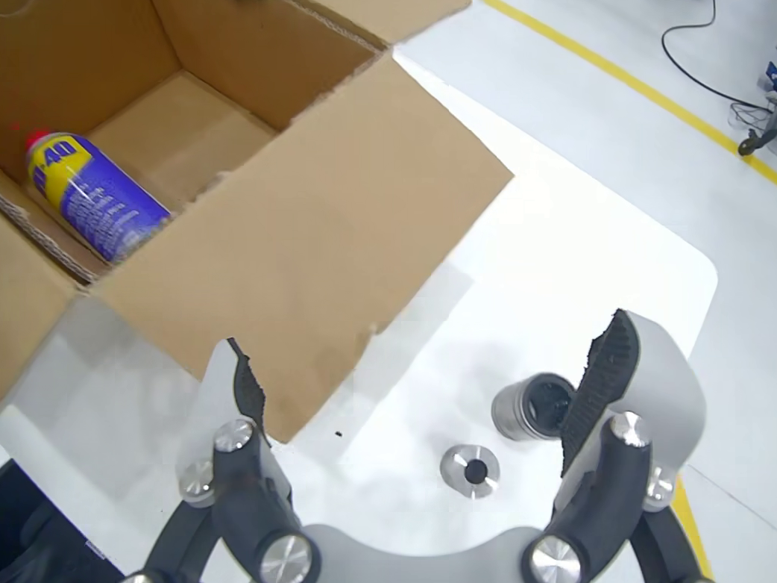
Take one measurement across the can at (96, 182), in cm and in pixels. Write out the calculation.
Real size ≈ 6.0 cm
Edge pixels: (64, 218), (114, 163)
Size in pixels = √((114 - 64)² + (218 - 163)²) = 74 px
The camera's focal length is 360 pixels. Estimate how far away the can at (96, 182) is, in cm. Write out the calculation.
Depth = focal length × real size / size in pixels = 360 × 6.0 / 74 = 29.2 cm
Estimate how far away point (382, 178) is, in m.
0.22
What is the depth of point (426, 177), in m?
0.23
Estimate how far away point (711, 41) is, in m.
1.81
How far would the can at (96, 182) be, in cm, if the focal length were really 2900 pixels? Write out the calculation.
Depth = focal length × real size / size in pixels = 2900 × 6.0 / 74 = 235.1 cm
